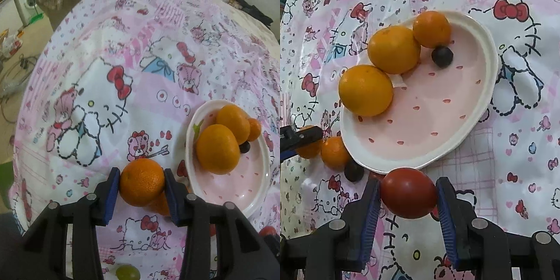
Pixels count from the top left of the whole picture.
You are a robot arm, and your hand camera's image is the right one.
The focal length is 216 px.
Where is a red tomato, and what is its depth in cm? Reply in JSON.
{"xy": [408, 192], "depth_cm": 11.0}
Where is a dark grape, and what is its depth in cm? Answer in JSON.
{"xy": [353, 171], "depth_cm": 24.5}
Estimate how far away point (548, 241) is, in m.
0.061
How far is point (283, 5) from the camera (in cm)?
43.1
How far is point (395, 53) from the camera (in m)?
0.222
